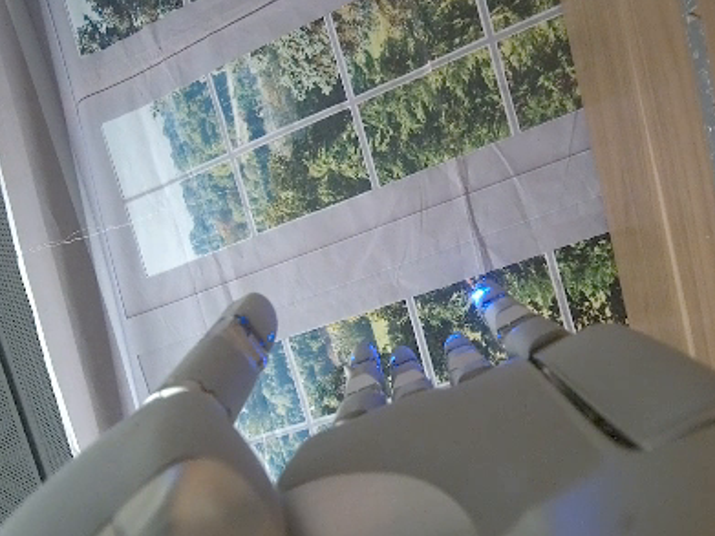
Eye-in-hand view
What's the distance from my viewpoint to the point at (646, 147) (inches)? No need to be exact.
approx. 13 inches
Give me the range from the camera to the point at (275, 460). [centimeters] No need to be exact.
approx. 63 centimeters
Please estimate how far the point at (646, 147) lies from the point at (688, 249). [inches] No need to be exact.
approx. 4 inches
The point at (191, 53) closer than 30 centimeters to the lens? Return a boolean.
false
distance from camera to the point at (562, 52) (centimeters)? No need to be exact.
approx. 50 centimeters
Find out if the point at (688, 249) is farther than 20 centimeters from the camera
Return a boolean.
true
